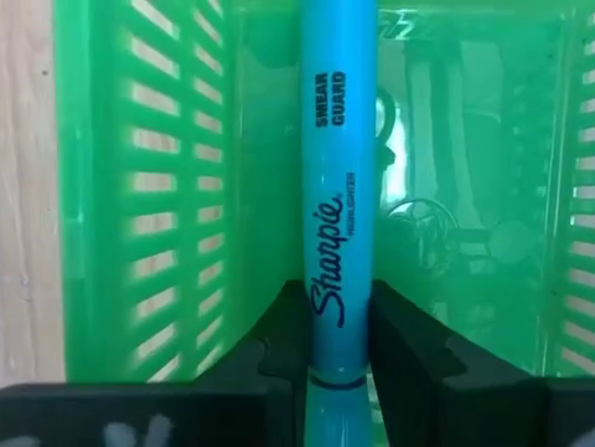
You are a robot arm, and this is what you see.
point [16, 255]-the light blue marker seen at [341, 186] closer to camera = the light blue marker seen at [341, 186]
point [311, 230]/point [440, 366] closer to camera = point [440, 366]
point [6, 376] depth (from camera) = 11 cm
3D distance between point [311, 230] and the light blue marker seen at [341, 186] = 1 cm
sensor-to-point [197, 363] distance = 10 cm
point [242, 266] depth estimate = 11 cm
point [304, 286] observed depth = 9 cm
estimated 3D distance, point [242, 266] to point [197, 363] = 3 cm
